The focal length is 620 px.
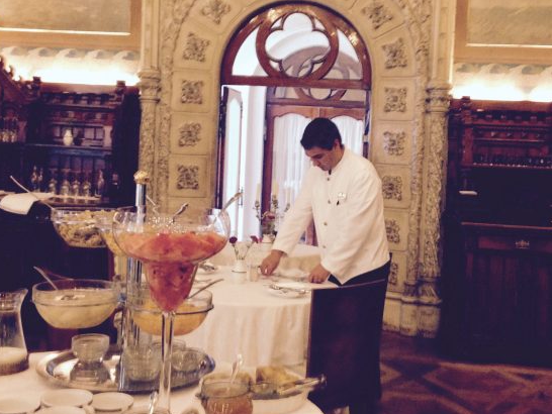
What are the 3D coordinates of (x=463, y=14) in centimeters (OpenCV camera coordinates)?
(177, -182, 571)

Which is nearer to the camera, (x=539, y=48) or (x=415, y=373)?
(x=415, y=373)

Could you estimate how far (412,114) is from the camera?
18.9 feet

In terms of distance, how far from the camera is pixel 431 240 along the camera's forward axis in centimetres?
575

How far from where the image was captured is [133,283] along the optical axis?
163 centimetres

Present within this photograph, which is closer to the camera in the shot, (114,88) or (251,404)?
(251,404)

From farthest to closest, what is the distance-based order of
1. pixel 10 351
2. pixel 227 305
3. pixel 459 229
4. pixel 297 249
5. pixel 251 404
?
pixel 459 229 > pixel 297 249 > pixel 227 305 > pixel 10 351 > pixel 251 404

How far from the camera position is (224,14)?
19.6 feet

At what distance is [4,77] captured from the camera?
237 inches

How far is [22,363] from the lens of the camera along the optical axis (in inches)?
66.5

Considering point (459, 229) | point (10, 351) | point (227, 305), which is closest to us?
point (10, 351)

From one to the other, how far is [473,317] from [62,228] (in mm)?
3853

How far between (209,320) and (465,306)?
2.87m

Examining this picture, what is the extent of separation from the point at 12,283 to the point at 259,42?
3.18 m

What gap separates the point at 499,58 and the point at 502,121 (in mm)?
690

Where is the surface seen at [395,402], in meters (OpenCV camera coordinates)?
(0.78, 1.27, 4.08)

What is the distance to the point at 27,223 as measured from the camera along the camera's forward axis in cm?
555

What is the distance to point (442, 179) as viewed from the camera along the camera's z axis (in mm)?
5684

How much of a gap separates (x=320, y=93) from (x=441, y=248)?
191 inches

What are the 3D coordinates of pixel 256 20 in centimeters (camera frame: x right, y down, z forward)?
(-20, -186, 610)

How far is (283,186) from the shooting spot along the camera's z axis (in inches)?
402

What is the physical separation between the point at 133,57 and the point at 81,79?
59 centimetres
